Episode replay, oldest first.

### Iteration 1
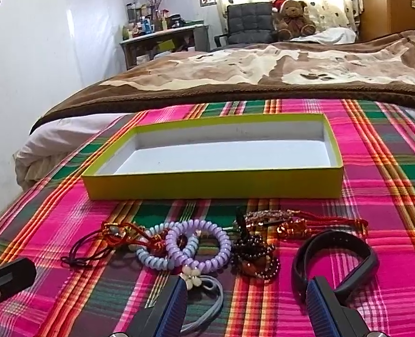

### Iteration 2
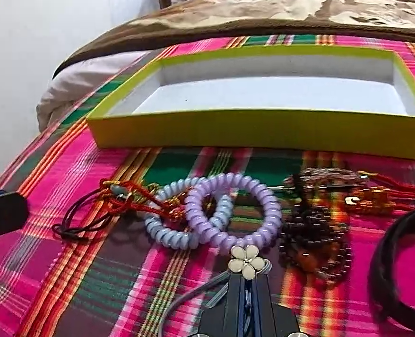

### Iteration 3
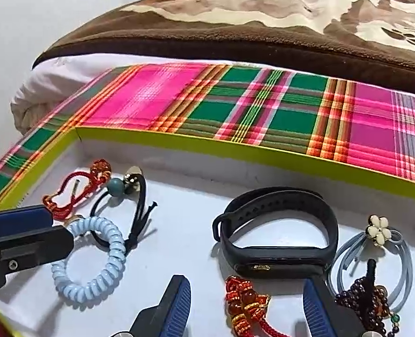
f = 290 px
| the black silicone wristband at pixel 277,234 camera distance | 157 millimeters |
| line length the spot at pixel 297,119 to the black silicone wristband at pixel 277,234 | 119 millimeters |
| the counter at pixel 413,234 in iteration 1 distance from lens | 193 millimeters |
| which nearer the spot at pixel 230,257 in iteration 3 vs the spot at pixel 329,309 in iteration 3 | the spot at pixel 329,309 in iteration 3 |
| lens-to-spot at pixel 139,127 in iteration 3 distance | 273 millimeters |
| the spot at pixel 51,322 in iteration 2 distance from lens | 131 millimeters |
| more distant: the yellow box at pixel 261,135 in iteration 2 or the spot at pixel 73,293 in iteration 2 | the yellow box at pixel 261,135 in iteration 2 |
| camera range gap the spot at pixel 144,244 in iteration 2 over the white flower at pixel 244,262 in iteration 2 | 40 millimeters |
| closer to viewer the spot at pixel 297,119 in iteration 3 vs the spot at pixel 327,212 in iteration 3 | the spot at pixel 327,212 in iteration 3 |
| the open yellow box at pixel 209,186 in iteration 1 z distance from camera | 277 millimeters |
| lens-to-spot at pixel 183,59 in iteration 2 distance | 341 millimeters |
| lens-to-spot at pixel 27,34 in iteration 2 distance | 1269 millimeters |
